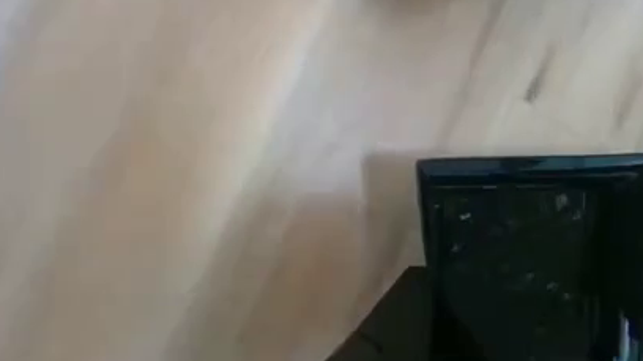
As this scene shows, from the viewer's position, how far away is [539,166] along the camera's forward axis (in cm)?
10.6

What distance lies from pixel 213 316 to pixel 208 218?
19 millimetres

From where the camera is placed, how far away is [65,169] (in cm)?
9.3

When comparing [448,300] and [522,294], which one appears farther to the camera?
[522,294]

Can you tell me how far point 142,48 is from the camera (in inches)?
3.71

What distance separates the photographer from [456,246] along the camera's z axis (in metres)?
0.107

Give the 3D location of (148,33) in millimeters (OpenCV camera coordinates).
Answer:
(-30, -25, 94)

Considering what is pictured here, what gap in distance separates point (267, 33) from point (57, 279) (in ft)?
0.188

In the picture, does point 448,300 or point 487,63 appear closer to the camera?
point 448,300

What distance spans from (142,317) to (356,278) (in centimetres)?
4.1

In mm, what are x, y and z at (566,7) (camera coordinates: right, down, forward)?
(56, -40, 113)

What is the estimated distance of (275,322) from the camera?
0.103m

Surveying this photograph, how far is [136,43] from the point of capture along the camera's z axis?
0.308 ft

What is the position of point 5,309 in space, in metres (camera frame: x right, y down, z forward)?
(-0.053, 0.022, 0.092)

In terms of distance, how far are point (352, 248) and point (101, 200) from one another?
1.85 inches

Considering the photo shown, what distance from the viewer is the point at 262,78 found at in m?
0.099

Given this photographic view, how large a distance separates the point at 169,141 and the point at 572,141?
89mm

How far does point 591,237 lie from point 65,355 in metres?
0.111

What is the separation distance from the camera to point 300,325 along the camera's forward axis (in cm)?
10.4

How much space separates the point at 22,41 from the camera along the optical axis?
0.090m

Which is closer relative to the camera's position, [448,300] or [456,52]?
[448,300]
